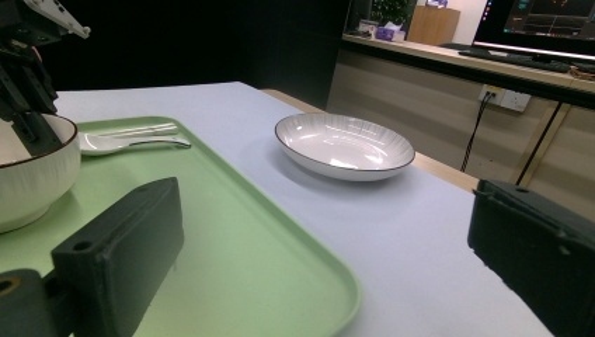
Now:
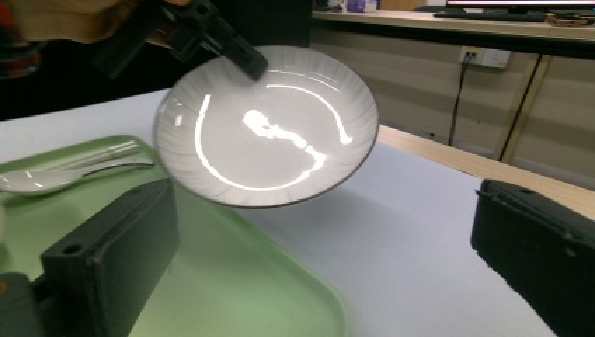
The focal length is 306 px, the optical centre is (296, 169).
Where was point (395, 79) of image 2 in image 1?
[414, 108]
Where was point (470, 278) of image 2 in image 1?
[468, 278]
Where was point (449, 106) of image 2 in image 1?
[464, 141]
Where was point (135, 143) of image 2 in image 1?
[174, 125]
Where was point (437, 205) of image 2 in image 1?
[444, 216]
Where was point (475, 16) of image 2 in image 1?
[499, 58]
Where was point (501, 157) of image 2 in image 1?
hidden
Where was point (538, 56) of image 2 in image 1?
[557, 105]
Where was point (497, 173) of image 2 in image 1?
hidden
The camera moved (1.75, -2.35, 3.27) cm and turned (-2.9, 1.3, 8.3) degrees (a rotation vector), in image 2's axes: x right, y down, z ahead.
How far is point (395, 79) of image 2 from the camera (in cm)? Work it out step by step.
In image 1: (414, 108)
Lens distortion: small
Without the rotation = (414, 108) rotated by (2.9, -1.3, -8.3) degrees = (396, 76)
Parallax in y = 76 - 79 = -3 px, too small to triangulate
Depth by eye ~ 148.5 cm
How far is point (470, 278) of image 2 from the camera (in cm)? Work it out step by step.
In image 1: (468, 278)
Lens distortion: small
Without the rotation = (468, 278) rotated by (2.9, -1.3, -8.3) degrees = (469, 235)
Parallax in y = 235 - 278 = -43 px
Pixels from centre = 235 - 169 = 66 px
Depth = (focal length * move down - pixels from centre * move ahead) / parallax = (306 * (-2.35) - 66 * 3.27) / (-43) = (-719.1 - 215.82) / (-43) = -934.92 / (-43) = 21.7 cm
